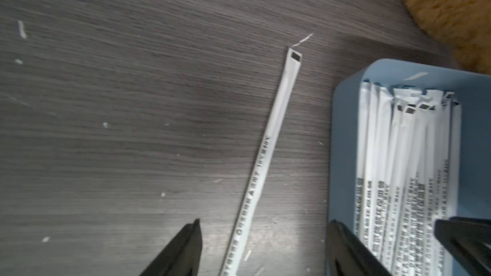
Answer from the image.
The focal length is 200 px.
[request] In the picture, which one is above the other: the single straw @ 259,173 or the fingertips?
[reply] The single straw @ 259,173
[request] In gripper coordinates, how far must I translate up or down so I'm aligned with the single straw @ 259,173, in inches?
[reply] Down: 0.8 inches
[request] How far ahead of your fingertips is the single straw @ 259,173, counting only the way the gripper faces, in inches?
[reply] 2.6 inches
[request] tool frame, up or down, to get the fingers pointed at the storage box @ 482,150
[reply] Down
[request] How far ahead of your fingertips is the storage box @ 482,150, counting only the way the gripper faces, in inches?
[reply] 4.4 inches
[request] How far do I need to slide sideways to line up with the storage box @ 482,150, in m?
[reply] Right: 0.231 metres
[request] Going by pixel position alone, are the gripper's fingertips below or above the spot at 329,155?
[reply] Below
